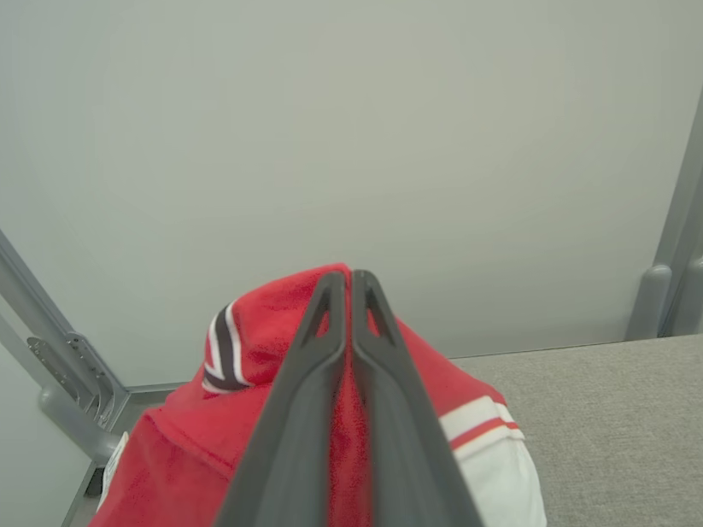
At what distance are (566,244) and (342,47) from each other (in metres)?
0.396

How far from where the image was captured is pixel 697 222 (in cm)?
56.8

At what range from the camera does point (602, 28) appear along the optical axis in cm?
44.1

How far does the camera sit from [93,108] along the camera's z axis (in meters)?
0.487

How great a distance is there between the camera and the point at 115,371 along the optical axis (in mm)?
765

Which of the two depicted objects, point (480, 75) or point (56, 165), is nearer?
point (480, 75)

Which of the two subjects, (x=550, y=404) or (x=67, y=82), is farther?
(x=67, y=82)

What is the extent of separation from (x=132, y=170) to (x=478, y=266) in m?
0.496

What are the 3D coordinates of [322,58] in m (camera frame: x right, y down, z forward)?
(-0.032, -0.227, 0.459)

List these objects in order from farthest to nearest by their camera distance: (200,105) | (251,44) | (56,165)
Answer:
(56,165)
(200,105)
(251,44)

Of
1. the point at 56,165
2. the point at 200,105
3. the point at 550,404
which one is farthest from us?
the point at 56,165

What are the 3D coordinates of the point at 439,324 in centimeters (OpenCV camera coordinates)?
(14.0, 9.9, 67.8)

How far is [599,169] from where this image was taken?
20.81 inches

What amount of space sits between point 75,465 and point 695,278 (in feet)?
3.235

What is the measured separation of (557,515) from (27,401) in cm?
65.6

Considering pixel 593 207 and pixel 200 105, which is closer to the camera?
pixel 200 105

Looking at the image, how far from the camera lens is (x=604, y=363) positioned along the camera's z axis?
0.385 metres

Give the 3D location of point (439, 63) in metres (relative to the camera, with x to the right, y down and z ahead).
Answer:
(0.096, -0.220, 0.462)

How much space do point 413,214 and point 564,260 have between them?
9.06 inches

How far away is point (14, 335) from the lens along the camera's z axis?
21.46 inches

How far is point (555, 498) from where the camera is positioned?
28.0cm

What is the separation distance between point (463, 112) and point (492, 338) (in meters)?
0.375

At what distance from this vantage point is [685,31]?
440 mm
